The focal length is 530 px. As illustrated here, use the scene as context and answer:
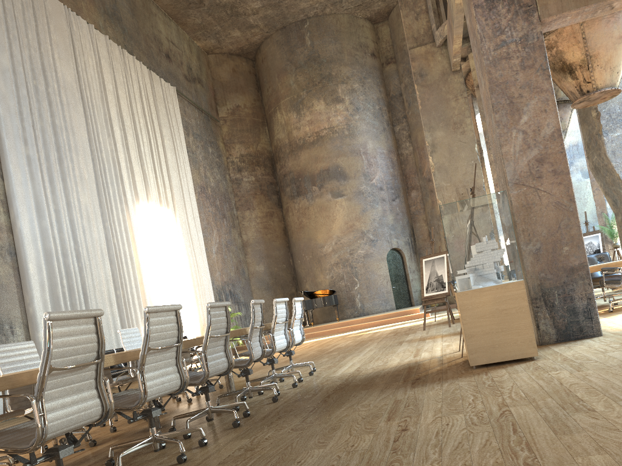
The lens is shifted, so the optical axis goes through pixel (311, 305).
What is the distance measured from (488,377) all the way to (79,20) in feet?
42.3

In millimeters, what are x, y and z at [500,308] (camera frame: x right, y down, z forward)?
(1711, 31, 4827)

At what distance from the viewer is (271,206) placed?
21560mm

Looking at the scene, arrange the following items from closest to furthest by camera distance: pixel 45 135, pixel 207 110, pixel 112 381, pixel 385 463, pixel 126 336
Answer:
pixel 385 463 → pixel 112 381 → pixel 126 336 → pixel 45 135 → pixel 207 110

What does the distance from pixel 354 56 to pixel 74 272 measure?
46.4 ft

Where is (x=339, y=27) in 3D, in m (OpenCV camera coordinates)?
(1.05, -10.34, 19.82)

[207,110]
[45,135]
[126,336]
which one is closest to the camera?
[126,336]

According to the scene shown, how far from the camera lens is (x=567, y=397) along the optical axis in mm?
3210

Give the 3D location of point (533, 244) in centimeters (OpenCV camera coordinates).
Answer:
(234, -63, 560)

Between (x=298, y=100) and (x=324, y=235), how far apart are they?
16.9 feet

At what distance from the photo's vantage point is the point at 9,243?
9387mm

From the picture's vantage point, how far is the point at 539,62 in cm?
554

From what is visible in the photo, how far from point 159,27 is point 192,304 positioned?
30.2ft

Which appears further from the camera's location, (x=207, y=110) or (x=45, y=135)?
(x=207, y=110)

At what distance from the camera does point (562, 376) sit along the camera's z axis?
12.6 feet

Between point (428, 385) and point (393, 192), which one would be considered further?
point (393, 192)

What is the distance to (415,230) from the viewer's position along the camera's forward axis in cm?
2095

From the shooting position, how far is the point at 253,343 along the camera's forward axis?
5.35 m

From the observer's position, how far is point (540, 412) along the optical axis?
2.97m

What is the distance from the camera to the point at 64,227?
34.5ft

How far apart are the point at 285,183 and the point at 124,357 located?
18368 mm

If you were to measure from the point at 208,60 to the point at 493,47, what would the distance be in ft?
58.3

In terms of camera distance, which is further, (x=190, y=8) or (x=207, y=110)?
(x=207, y=110)
